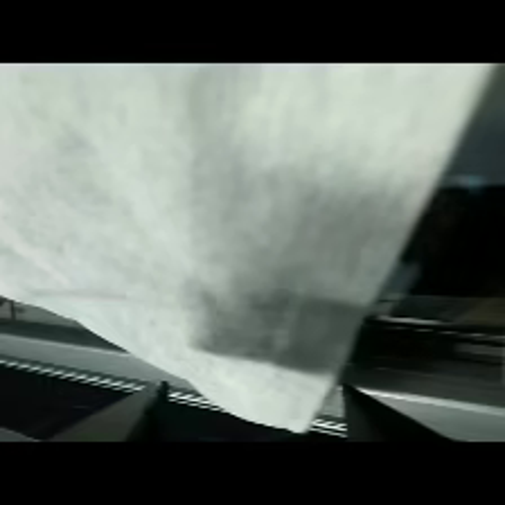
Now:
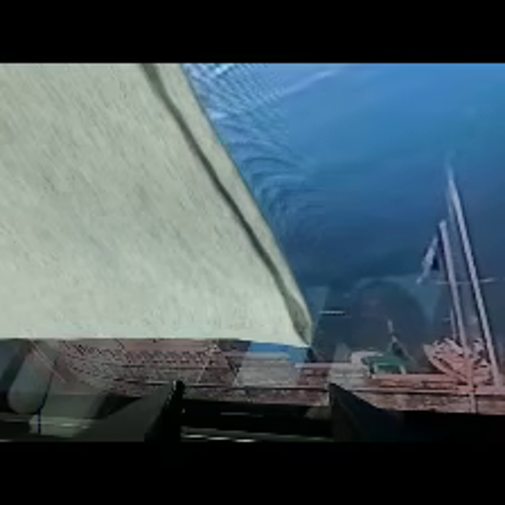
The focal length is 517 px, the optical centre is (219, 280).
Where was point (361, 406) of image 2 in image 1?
on the gripper
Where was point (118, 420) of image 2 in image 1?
on the gripper
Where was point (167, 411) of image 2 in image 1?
on the gripper
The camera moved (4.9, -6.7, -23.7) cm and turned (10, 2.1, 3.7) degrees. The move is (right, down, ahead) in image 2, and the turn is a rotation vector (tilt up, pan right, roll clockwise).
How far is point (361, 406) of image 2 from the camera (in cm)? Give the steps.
Same point in image 1: it moves with the camera, so can't triangulate
Depth: about 16.8 cm
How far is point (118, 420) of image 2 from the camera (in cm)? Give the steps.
Same point in image 1: it moves with the camera, so can't triangulate
Depth: about 15.2 cm
